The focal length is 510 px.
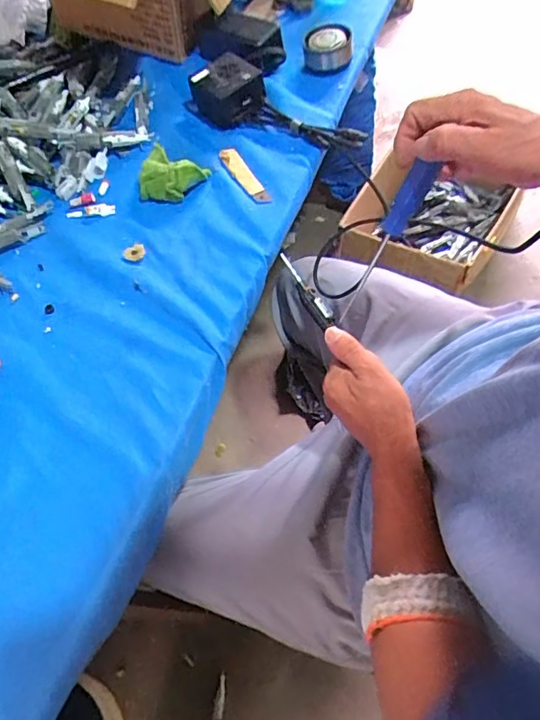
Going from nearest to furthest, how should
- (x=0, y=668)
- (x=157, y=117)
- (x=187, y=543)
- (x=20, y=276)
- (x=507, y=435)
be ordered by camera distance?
(x=507, y=435)
(x=0, y=668)
(x=187, y=543)
(x=20, y=276)
(x=157, y=117)

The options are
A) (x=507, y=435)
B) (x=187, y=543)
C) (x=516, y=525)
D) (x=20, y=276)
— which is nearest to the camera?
(x=516, y=525)

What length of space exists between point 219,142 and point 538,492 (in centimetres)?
56.6

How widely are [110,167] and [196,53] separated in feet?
0.729

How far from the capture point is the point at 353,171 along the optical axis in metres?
1.253

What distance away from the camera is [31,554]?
1.455 feet

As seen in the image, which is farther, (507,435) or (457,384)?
(457,384)

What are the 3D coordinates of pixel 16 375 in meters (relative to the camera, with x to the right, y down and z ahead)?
(-0.271, 0.016, 0.540)

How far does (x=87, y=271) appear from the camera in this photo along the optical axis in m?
0.595

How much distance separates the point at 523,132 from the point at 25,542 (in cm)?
51.6

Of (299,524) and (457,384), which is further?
(299,524)

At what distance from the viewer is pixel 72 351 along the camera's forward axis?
0.549 m

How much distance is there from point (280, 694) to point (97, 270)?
80.7 centimetres

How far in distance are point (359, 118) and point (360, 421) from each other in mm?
820

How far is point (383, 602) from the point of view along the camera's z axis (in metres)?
0.353

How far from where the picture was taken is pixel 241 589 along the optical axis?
51.2 centimetres

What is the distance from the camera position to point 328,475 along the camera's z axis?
51.4cm

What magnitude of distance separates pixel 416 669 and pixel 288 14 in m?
0.833

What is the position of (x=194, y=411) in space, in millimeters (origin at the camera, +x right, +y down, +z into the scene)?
(-75, 51, 498)

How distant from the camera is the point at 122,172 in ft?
2.177

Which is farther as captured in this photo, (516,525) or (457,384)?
(457,384)

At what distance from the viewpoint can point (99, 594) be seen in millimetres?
429

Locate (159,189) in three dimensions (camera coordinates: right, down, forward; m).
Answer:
(-0.135, -0.208, 0.619)
